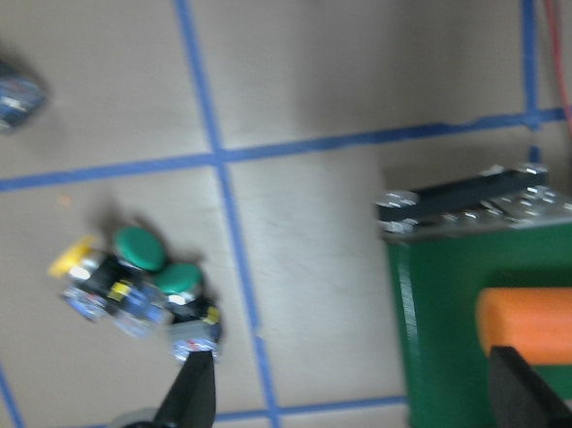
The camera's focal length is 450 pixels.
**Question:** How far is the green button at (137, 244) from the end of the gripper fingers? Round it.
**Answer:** About 25 centimeters

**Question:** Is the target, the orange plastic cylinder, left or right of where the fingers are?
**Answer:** Right

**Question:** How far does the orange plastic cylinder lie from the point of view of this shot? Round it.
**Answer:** About 27 centimeters

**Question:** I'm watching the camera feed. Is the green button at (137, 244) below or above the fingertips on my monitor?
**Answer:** Above

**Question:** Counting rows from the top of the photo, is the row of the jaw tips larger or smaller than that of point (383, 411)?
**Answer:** Smaller

